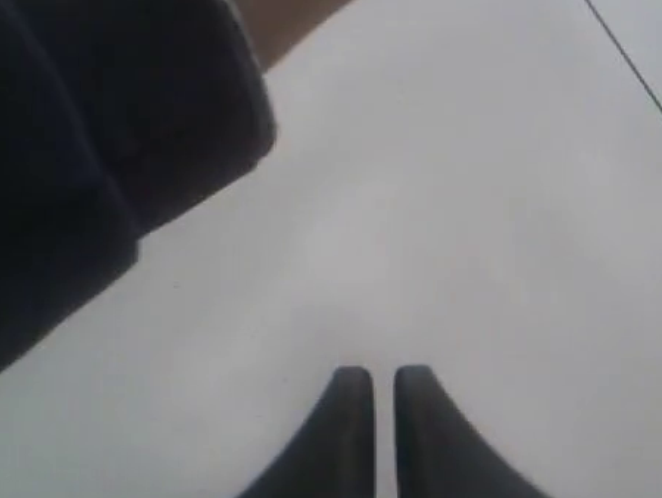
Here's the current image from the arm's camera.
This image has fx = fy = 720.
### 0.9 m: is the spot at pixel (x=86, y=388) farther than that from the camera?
no

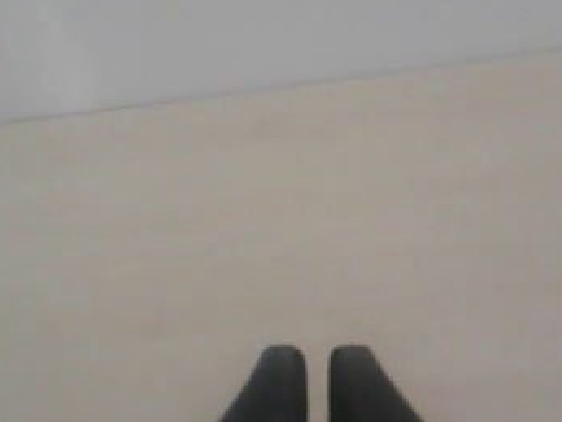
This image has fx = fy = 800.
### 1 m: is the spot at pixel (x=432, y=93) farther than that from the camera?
no

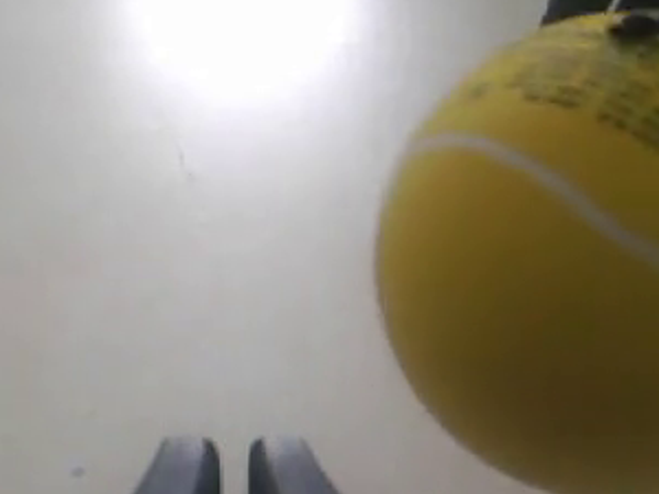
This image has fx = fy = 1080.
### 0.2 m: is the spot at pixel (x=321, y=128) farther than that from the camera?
yes

